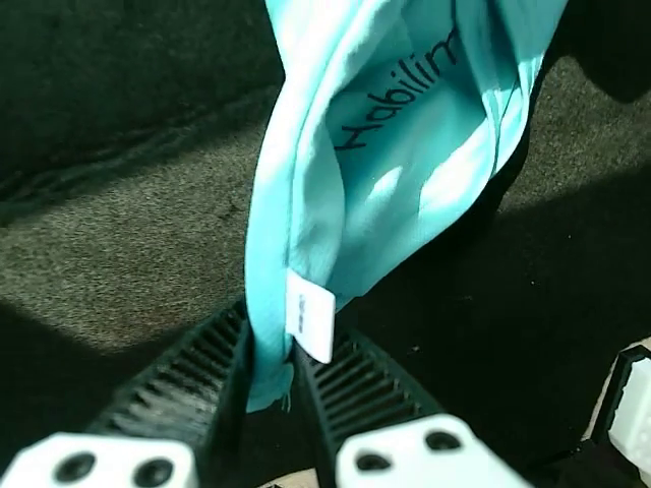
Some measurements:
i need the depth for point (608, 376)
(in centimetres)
25.2 centimetres

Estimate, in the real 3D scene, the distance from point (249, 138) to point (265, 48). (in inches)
1.6 inches

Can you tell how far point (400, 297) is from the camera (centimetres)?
23.9 centimetres

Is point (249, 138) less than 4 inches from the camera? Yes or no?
no

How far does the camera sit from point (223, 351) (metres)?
0.105 metres

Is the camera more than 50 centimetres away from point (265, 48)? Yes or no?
no

